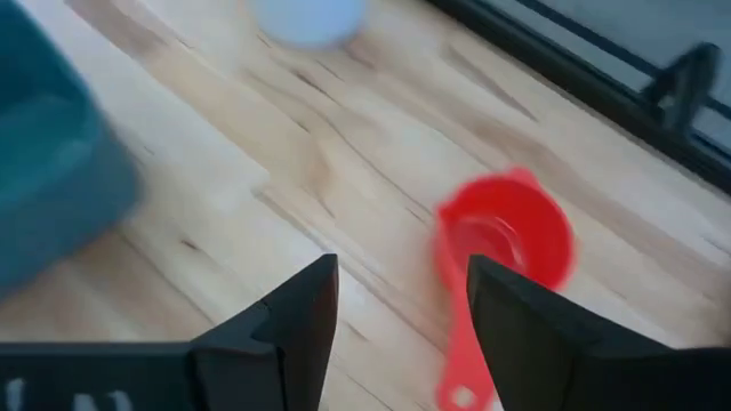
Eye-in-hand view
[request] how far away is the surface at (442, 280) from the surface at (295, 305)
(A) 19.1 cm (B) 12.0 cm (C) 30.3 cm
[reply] (A) 19.1 cm
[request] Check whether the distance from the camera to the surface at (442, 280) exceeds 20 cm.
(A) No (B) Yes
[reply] (B) Yes
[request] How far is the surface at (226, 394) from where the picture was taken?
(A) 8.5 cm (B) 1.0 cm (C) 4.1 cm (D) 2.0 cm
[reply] (C) 4.1 cm
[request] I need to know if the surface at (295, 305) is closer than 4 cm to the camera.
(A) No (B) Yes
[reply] (A) No
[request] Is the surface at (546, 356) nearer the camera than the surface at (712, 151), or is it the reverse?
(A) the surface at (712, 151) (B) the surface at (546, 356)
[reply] (B) the surface at (546, 356)
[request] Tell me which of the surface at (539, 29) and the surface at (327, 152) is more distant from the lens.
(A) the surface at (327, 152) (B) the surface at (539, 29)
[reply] (B) the surface at (539, 29)
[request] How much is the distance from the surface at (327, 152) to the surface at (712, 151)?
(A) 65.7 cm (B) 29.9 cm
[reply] (B) 29.9 cm
